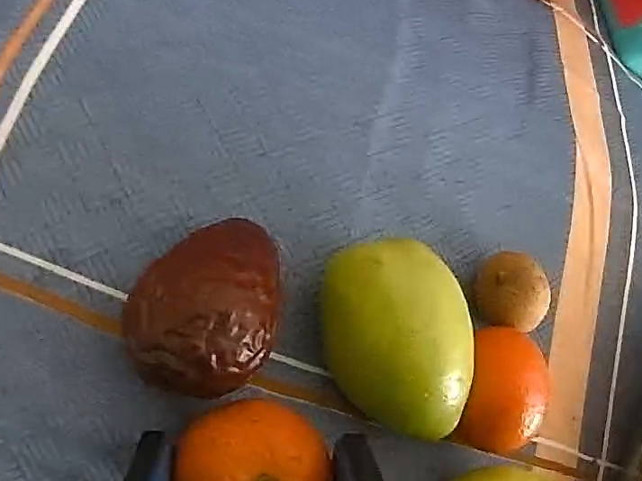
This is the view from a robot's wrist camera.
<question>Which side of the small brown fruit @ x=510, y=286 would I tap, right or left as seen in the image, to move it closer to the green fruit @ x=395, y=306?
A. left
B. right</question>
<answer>B.</answer>
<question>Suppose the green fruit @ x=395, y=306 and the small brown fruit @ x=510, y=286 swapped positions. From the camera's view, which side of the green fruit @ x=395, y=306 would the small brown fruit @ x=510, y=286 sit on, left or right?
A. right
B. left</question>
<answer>B.</answer>
